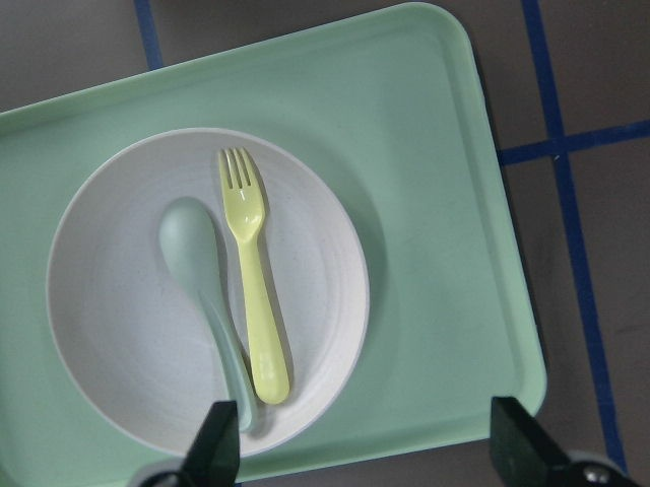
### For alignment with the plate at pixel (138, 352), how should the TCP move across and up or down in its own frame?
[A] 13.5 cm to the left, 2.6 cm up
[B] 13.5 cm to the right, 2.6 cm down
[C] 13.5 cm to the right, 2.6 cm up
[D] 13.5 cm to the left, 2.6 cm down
D

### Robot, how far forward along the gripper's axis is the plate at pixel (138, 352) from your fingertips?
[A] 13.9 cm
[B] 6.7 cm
A

